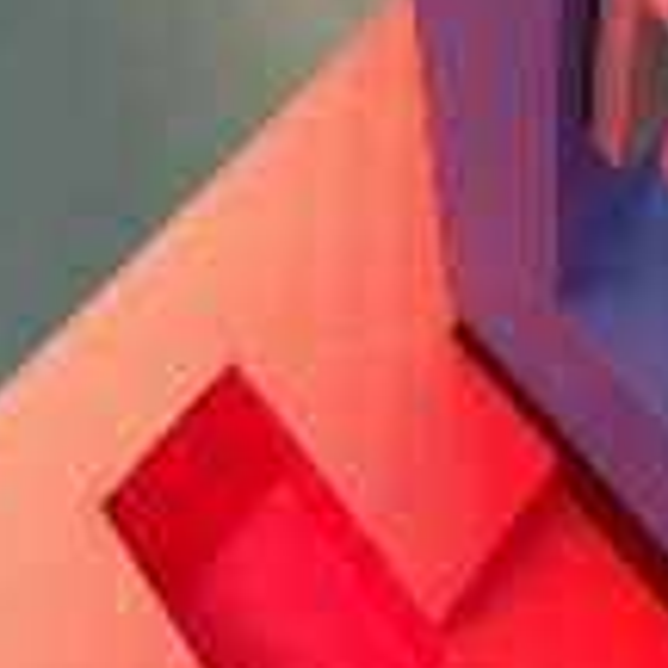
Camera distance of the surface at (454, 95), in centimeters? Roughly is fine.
It's about 15 cm away.
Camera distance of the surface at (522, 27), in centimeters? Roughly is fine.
It's about 13 cm away.
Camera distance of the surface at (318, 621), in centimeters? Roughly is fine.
It's about 23 cm away.
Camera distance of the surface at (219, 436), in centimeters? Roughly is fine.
It's about 22 cm away.
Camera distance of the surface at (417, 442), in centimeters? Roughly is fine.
It's about 20 cm away.
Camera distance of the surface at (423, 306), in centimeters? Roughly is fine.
It's about 21 cm away.
